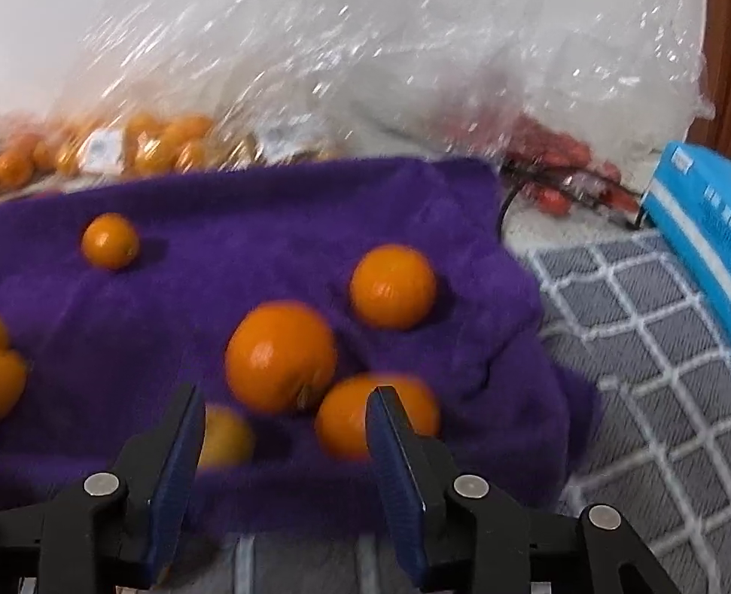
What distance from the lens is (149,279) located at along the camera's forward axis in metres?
0.24

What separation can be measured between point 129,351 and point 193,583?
11.8cm

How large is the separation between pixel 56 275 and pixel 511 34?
0.32 m

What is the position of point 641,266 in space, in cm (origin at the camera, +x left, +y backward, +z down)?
(-17.0, -24.6, -1.6)

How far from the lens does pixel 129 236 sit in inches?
9.41

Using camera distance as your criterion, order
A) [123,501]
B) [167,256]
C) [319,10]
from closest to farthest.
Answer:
[123,501]
[167,256]
[319,10]

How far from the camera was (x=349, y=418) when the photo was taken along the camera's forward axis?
14.8 cm

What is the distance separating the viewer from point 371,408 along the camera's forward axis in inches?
4.36

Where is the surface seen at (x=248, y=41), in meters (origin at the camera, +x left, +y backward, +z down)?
(0.086, -0.322, -0.205)

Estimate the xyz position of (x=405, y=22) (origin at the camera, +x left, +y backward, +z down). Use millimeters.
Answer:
(-32, -258, -172)

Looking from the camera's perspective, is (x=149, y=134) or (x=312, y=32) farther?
(x=149, y=134)

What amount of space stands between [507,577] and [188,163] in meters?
0.35

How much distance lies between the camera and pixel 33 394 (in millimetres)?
176

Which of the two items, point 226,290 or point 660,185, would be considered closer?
point 226,290

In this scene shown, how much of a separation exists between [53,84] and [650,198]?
558mm

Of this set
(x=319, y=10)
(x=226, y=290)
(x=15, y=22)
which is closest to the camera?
(x=226, y=290)

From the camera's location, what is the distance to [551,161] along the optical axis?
0.32 m

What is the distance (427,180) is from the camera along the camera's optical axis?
0.890 ft

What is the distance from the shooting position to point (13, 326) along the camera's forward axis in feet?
0.68

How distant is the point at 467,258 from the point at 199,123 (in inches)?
10.12

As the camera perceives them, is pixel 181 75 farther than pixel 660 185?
Yes

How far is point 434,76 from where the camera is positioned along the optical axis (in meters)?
0.28

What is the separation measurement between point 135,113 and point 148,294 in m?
0.20
